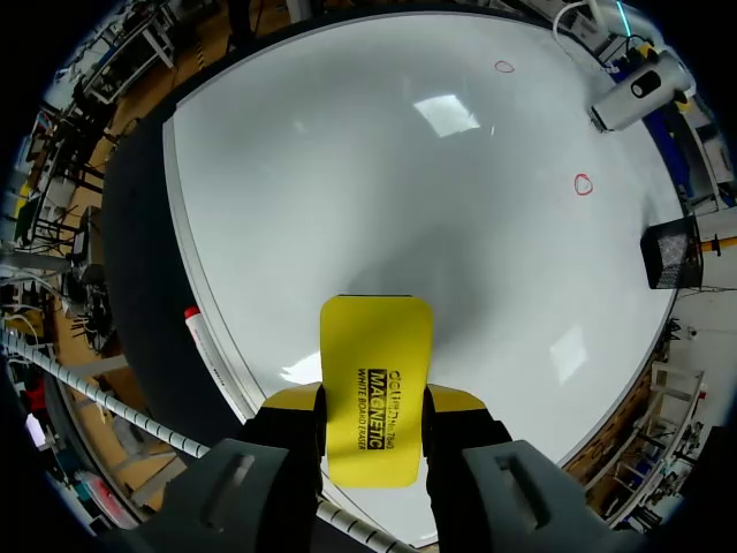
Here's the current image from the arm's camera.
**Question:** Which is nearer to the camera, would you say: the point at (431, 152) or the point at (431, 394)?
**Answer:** point at (431, 394)

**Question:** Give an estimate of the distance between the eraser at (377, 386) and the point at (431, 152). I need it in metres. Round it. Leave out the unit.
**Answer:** 0.16

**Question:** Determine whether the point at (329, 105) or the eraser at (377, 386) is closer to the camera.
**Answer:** eraser at (377, 386)

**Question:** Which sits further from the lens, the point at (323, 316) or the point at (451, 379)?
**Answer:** point at (451, 379)

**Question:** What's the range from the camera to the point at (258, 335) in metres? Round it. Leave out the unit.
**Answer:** 0.15

